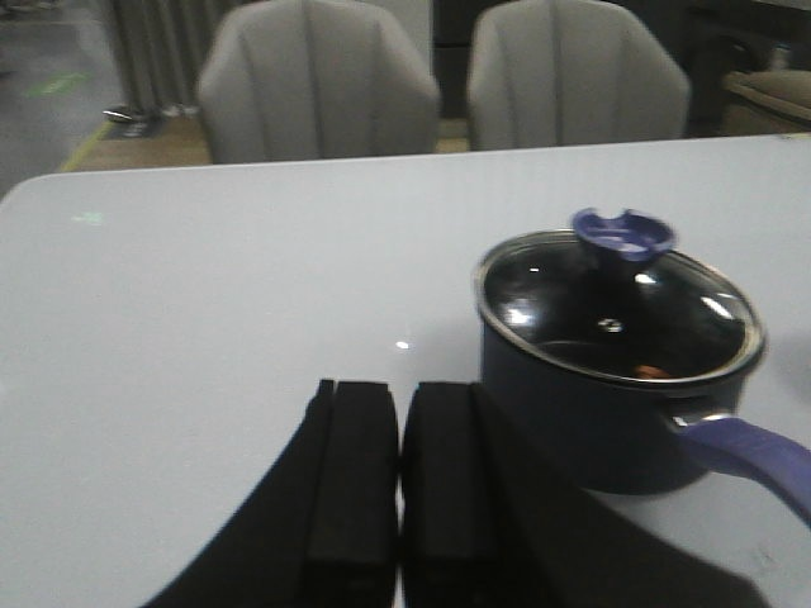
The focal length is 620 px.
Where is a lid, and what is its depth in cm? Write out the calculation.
Pixel: (674, 319)
Opposite edges: (476, 291), (746, 301)
Size in pixels = √((746 − 476)² + (301 − 291)²) = 270 px
Physical size ≈ 16.3 cm
Distance = focal length × physical size / size in pixels = 620 × 16.3 / 270 = 37.4 cm
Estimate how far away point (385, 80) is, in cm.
126.8
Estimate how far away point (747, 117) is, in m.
1.684
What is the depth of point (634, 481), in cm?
35.7
